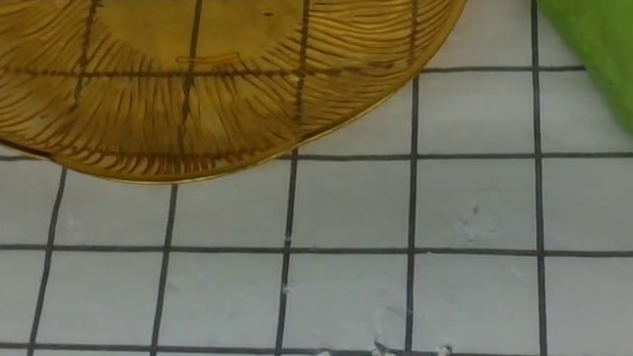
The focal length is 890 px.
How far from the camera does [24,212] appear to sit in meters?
0.369

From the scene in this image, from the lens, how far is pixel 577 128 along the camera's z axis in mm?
347

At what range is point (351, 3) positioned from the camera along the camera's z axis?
0.386m

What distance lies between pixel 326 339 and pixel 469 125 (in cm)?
10.3

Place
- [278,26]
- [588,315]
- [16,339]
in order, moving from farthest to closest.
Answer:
[278,26]
[16,339]
[588,315]

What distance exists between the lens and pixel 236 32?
0.389m

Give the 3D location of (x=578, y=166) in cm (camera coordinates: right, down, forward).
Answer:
(10.1, -0.4, 34.0)

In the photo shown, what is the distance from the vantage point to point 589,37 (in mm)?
330

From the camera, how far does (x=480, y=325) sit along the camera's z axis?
31.9 cm

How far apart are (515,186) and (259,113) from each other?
4.27 inches

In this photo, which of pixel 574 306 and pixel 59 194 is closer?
pixel 574 306

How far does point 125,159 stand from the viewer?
0.353 m

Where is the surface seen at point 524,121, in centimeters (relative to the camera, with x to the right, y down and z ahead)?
(8.2, -2.2, 35.1)

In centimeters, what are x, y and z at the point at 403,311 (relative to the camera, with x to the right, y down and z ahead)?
(3.2, 5.0, 32.6)

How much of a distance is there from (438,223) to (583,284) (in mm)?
58

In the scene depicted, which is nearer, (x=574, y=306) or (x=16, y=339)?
(x=574, y=306)

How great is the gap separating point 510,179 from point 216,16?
148mm

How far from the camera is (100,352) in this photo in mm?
338

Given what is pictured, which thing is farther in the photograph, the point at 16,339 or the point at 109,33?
the point at 109,33

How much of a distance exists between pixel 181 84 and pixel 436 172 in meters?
0.115

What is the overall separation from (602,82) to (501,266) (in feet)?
0.258

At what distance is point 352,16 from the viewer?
1.257 ft

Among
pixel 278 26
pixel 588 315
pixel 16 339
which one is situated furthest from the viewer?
pixel 278 26
